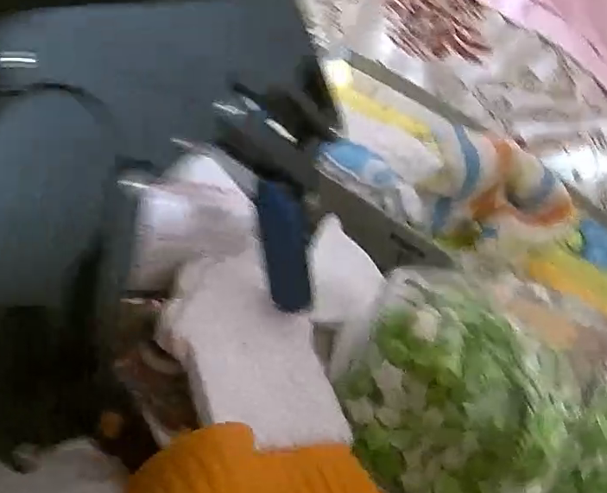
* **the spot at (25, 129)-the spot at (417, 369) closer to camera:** spot at (25, 129)
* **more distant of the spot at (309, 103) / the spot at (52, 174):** spot at (309, 103)
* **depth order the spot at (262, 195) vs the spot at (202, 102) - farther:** spot at (262, 195)
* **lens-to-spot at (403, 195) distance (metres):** 0.403
